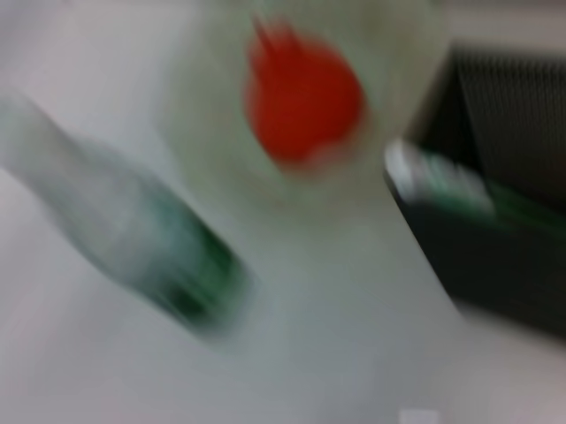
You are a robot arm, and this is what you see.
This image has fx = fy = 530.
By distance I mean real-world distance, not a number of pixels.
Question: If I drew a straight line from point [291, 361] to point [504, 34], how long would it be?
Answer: ~29.2 cm

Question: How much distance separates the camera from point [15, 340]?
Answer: ~53.5 cm

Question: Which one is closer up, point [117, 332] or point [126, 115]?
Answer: point [117, 332]

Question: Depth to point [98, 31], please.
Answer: ~80.7 cm

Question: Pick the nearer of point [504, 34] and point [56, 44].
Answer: point [504, 34]

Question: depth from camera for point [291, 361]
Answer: ~36.2 cm

